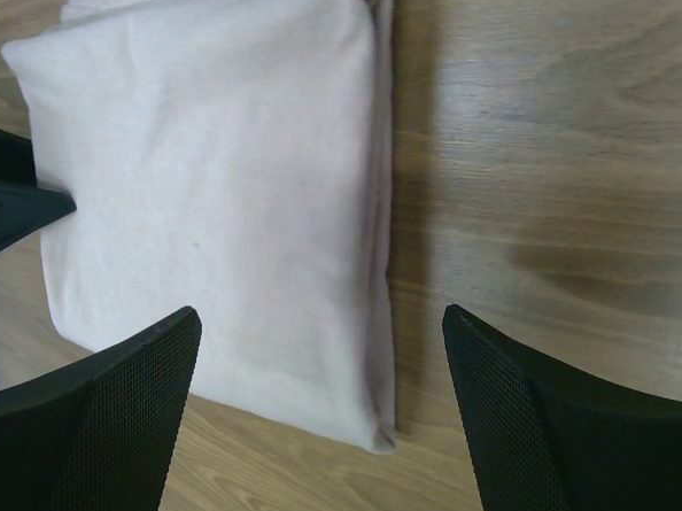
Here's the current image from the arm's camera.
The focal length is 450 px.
How far back from the lens is point <610, 72>, in millimeters? Tell me briefly.
Relative to the camera, point <610, 72> sits at a depth of 136 mm.

What distance is point <190, 160> from the camera at, in millimeters? Tell me briefly.
Point <190, 160> lies at roughly 205 mm from the camera.

Compare the depth of point <603, 115> and point <416, 151>. Which is farther? Tell me briefly.
Between point <603, 115> and point <416, 151>, the more distant from the lens is point <416, 151>.

Which of these two is further from the camera: point <144, 129>, point <497, 225>? Tell me briefly.
Of point <144, 129> and point <497, 225>, the one sitting further away is point <144, 129>.

Please report the distance between the lens and point <598, 327>. I need it in millimeters. Tell me briefly.
The distance from the camera to point <598, 327> is 159 mm.

Can you estimate how far point <603, 115> is from point <610, 72>, in millimeters? Tell me briefly.
The distance from point <610, 72> to point <603, 115> is 12 mm.

